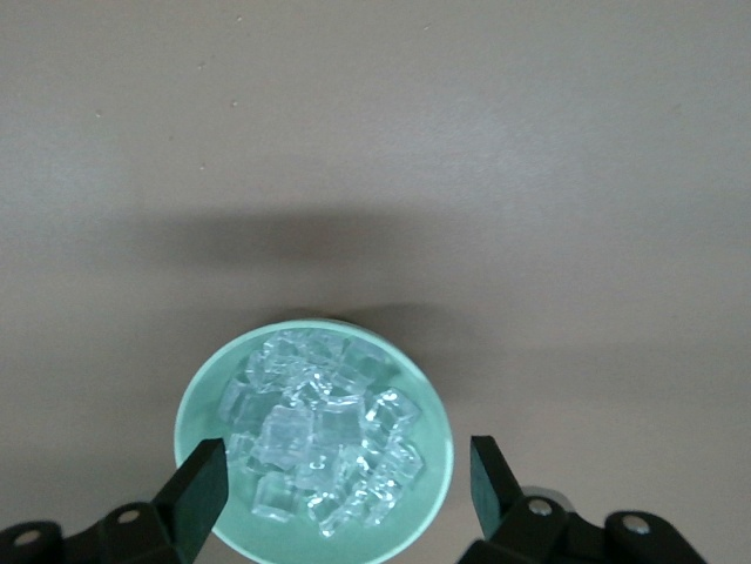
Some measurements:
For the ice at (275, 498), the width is 22mm.
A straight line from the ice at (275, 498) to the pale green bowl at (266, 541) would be 21mm long.
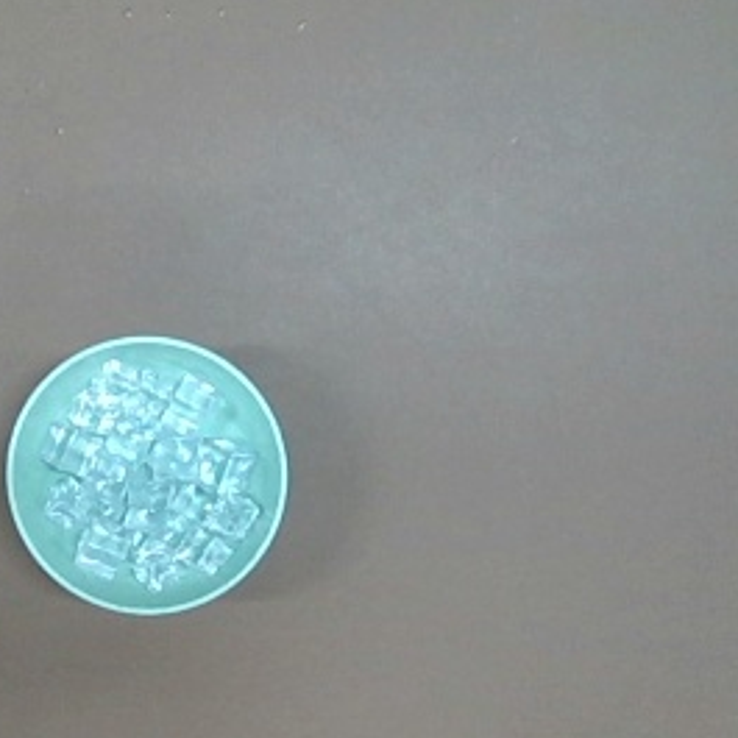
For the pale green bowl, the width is 137mm.
